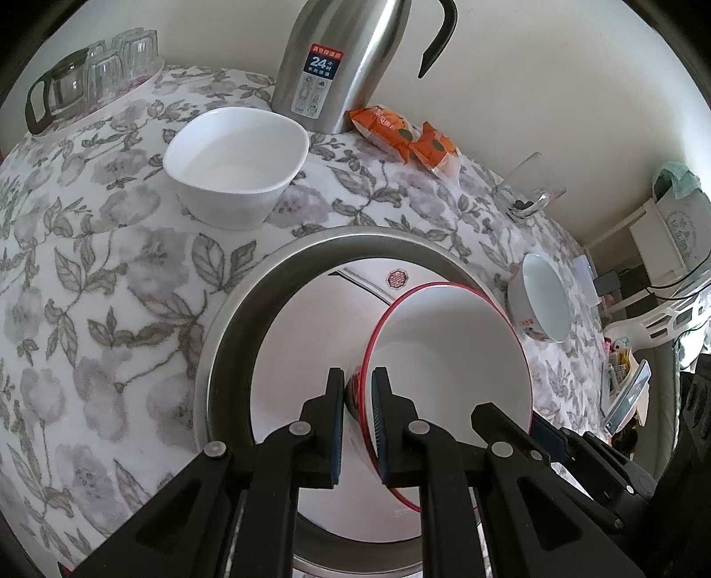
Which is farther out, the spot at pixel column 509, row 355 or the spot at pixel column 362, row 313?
spot at pixel column 362, row 313
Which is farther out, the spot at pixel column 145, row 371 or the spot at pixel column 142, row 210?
spot at pixel column 142, row 210
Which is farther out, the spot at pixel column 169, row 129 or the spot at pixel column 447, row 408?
spot at pixel column 169, row 129
